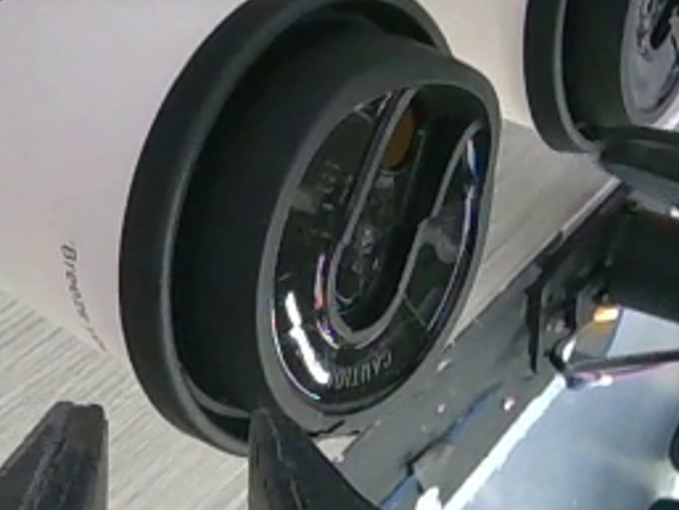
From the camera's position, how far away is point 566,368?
0.69 meters

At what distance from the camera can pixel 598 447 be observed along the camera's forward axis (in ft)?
2.69

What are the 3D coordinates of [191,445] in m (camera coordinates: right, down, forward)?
(-0.055, 0.070, 0.377)

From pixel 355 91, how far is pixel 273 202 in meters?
0.02

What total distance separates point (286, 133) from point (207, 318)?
31 millimetres

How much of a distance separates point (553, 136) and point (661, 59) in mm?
40

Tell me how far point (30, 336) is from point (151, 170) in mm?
155

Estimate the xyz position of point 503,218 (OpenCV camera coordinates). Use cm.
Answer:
(8.2, -1.9, 55.0)

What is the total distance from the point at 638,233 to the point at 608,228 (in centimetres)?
1.7

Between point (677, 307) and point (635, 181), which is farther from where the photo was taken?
point (677, 307)

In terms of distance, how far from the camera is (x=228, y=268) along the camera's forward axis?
6.26 inches

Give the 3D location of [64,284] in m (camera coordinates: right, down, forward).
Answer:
(-0.048, 0.005, 0.175)

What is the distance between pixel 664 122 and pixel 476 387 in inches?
10.04

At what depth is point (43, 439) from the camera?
12.0 cm

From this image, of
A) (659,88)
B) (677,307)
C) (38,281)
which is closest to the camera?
(38,281)

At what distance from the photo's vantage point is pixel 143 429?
351 millimetres

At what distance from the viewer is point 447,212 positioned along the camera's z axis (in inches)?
7.84

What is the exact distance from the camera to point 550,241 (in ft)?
2.02

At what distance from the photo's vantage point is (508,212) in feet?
1.82

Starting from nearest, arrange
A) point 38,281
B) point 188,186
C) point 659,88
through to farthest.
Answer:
1. point 188,186
2. point 38,281
3. point 659,88

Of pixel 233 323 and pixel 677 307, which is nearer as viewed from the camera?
pixel 233 323

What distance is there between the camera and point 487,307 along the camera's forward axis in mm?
565

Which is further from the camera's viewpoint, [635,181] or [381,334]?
[381,334]
